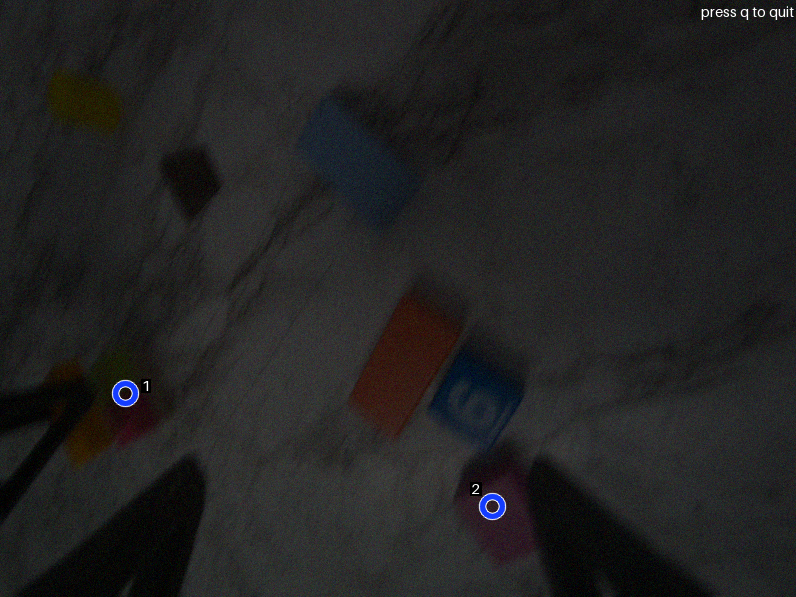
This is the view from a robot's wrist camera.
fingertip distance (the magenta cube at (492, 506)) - 8.2 cm.
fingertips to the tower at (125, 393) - 21.7 cm.
